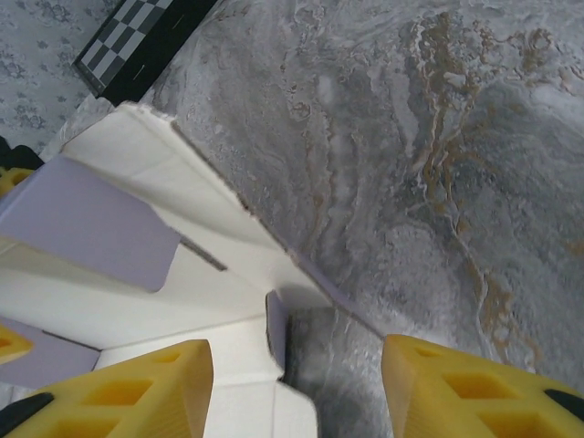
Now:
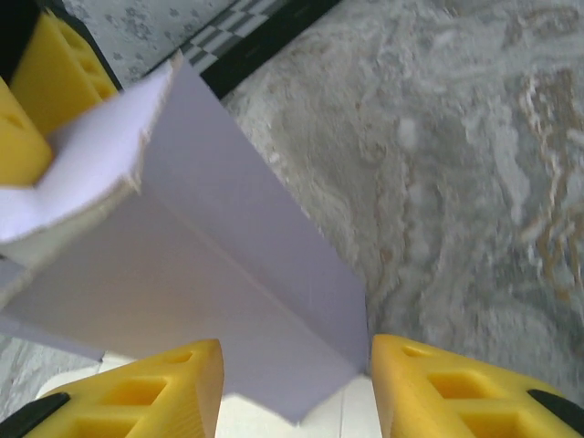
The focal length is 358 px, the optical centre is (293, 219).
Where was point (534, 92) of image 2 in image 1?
[420, 38]
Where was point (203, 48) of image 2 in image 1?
[128, 25]
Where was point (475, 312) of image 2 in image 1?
[383, 232]
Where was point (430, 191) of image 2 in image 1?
[346, 140]
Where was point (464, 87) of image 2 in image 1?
[368, 38]
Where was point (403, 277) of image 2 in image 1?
[332, 216]
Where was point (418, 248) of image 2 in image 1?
[341, 191]
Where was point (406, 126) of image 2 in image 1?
[324, 83]
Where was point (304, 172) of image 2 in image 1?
[245, 138]
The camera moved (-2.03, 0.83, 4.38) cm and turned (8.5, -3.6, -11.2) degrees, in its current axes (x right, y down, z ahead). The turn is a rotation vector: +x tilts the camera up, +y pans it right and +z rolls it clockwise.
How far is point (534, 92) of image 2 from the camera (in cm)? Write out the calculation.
In image 1: (420, 38)
Lens distortion: small
Corrected for the turn = (420, 38) rotated by (-8.5, 3.6, 11.2) degrees = (465, 125)
Shift in x = 465 − 534 = -69 px
Pixels from centre = 465 − 293 = 172 px
Depth = (focal length × move right − pixels from centre × move ahead) / shift = (358 × (-2.03) − 172 × 4.38) / (-69) = (-726.74 − 753.36) / (-69) = -1480.1 / (-69) = 21.5 cm
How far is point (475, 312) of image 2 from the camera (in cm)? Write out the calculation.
In image 1: (383, 232)
Lens distortion: small
Corrected for the turn = (383, 232) rotated by (-8.5, 3.6, 11.2) degrees = (400, 307)
Shift in x = 400 − 475 = -75 px
Pixels from centre = 400 − 293 = 107 px
Depth = (focal length × move right − pixels from centre × move ahead) / shift = (358 × (-2.03) − 107 × 4.38) / (-75) = (-726.74 − 468.66) / (-75) = -1195.4 / (-75) = 15.9 cm
